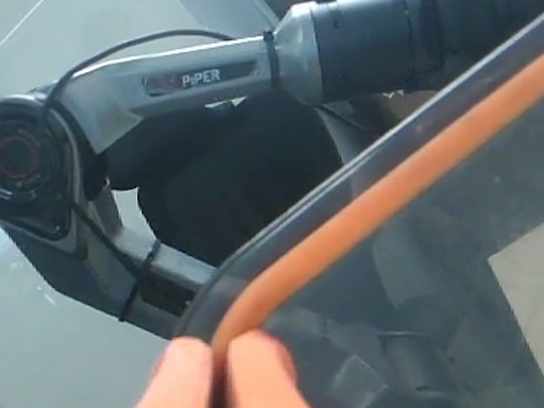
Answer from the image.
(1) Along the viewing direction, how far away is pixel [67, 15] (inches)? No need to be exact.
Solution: about 65 in
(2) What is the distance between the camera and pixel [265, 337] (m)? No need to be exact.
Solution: about 0.11 m
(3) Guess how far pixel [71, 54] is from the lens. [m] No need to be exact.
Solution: about 1.67 m
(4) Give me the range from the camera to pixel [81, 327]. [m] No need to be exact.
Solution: about 1.88 m
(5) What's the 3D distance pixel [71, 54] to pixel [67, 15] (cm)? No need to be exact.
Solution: about 9 cm
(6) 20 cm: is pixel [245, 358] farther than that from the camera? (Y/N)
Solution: N
